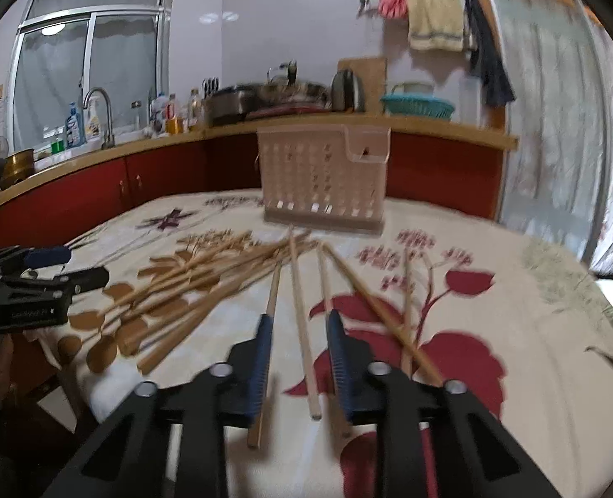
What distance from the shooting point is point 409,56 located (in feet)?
2.826

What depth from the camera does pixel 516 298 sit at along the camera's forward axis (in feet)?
0.656

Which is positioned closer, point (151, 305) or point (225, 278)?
point (151, 305)

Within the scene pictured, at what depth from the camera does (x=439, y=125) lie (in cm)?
49.4

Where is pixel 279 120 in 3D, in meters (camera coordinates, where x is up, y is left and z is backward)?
(0.416, 0.083, -0.745)

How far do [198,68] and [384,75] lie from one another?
1.238 meters

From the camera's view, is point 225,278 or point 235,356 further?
point 225,278

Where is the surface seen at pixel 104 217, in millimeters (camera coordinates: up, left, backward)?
(121, 717, -692)

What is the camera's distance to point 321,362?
0.158 m

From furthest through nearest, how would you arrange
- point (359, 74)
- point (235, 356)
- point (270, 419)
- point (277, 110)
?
point (359, 74) → point (277, 110) → point (270, 419) → point (235, 356)

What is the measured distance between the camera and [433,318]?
191mm

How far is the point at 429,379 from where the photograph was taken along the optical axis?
132 millimetres

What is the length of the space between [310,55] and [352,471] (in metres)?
1.560

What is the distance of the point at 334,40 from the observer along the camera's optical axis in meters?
1.001

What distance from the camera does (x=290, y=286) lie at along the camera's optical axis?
0.240m

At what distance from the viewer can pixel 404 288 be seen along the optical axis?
0.763ft

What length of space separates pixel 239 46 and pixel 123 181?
4.289 feet

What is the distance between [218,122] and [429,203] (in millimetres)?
1036

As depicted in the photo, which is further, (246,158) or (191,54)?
(191,54)

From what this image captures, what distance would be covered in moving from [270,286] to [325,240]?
0.392ft

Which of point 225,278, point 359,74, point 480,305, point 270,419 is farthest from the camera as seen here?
point 359,74

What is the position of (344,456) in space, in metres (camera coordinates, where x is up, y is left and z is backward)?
(-0.106, -0.020, -0.098)

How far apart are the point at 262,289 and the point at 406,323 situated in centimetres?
13.3
